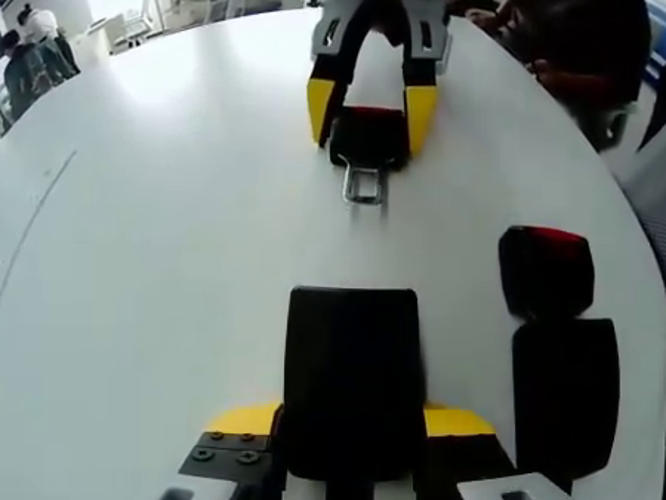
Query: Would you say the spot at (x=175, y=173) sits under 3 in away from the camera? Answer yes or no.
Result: No.
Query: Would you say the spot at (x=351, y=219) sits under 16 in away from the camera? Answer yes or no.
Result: Yes.
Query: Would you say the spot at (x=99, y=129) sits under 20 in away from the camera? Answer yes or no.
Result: Yes.
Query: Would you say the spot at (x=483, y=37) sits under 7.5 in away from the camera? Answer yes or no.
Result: No.
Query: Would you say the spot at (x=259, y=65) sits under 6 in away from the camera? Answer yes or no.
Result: No.
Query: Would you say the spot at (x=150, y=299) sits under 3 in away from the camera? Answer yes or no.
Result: No.
